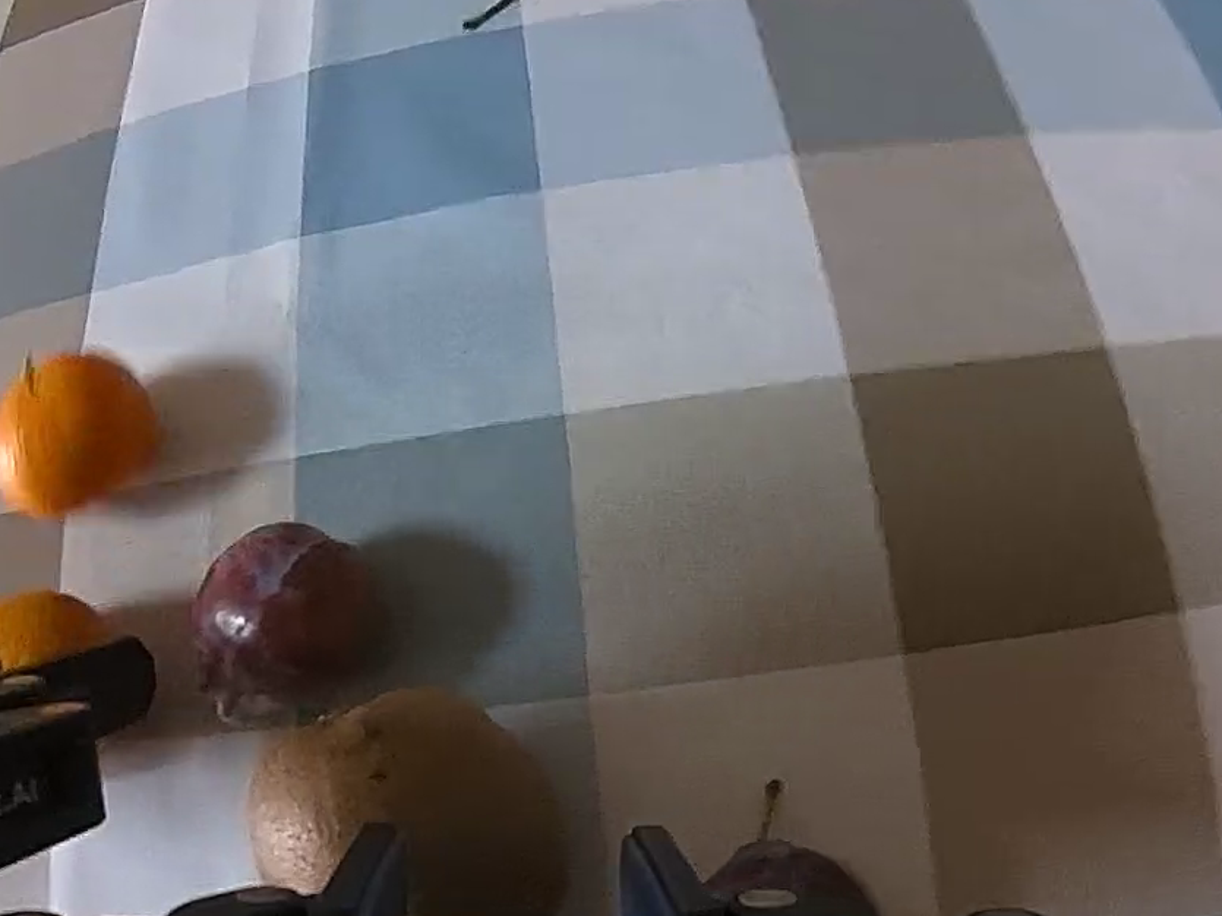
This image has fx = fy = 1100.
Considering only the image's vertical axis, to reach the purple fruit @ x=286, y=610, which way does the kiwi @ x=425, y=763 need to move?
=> up
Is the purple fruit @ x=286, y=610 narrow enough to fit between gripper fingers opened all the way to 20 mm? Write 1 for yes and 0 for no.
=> 0
